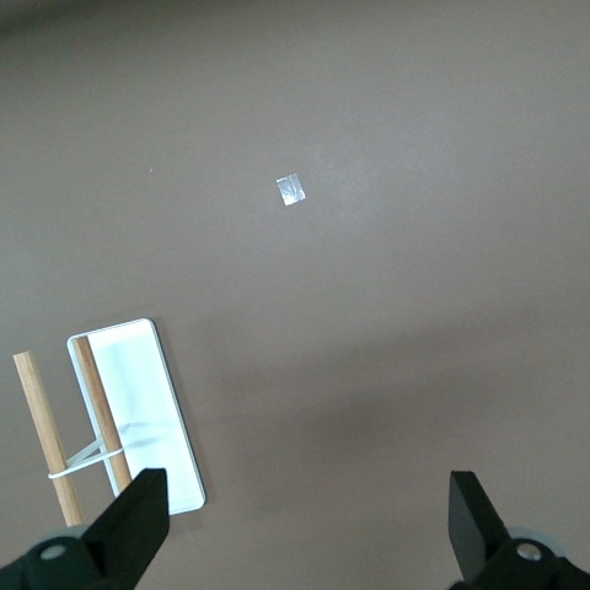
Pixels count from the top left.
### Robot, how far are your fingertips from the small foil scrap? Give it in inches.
16.5

